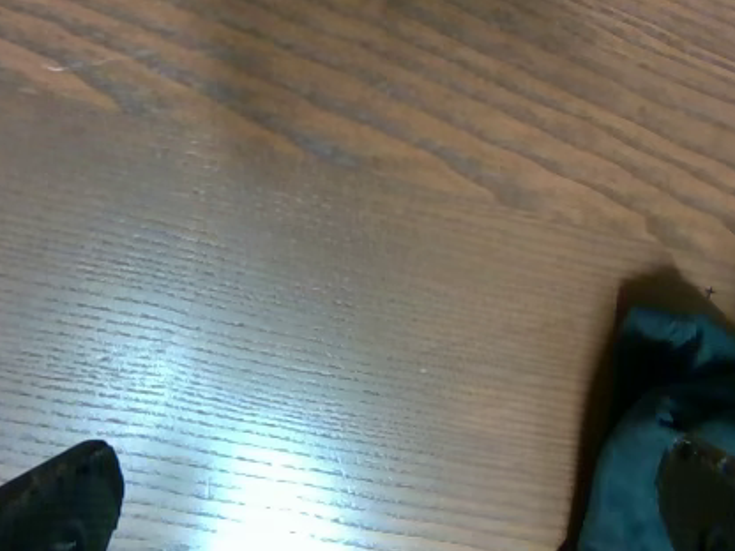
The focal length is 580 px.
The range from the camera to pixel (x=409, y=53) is 9.4 in.
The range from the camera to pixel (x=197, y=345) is 9.7 in.
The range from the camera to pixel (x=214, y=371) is 9.9 in.
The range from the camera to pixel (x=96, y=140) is 8.9 in.
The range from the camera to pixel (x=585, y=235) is 10.6 in.
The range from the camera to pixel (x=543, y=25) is 9.7 in.
